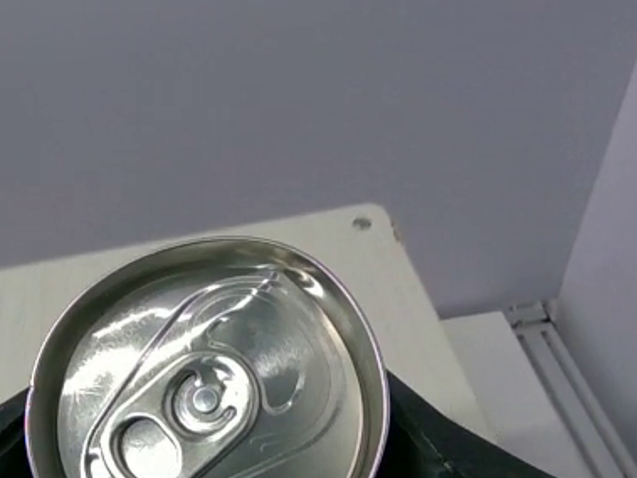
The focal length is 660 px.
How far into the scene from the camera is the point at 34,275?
1.355 feet

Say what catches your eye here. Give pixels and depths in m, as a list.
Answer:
- can (207, 430): 0.094 m

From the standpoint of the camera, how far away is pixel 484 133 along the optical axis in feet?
2.230

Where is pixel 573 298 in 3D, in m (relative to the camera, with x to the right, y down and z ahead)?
(0.308, 0.074, 0.833)

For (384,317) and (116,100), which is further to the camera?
(116,100)

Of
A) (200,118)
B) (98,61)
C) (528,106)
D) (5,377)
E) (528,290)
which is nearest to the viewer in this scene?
(5,377)

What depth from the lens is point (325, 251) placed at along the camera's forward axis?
420 mm

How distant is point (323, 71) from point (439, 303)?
14.22 inches

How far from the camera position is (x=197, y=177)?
64.3cm

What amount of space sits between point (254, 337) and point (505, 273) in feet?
2.501

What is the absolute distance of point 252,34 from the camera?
56.2 cm

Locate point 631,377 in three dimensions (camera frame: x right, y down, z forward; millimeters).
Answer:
(335, 151, 737)

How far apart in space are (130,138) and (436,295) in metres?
0.421

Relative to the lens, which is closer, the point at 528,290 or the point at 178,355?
the point at 178,355

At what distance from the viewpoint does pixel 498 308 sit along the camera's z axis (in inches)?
34.02

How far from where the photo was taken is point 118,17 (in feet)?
1.735

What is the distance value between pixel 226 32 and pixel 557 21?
29.1 cm

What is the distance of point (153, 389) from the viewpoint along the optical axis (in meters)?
0.097
